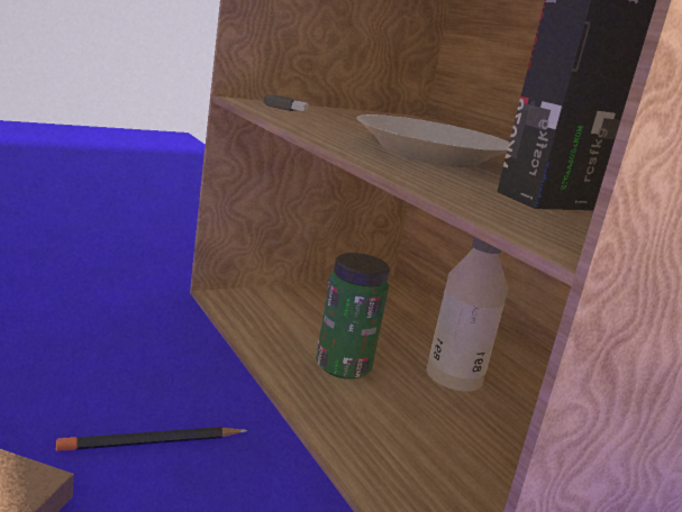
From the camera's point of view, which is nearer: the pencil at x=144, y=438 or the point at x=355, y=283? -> The pencil at x=144, y=438.
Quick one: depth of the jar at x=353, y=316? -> 61.6 centimetres.
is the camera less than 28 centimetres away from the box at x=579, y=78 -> No.
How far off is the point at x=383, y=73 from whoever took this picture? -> 80.2 centimetres.
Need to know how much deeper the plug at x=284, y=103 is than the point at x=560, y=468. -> 33.0 centimetres.
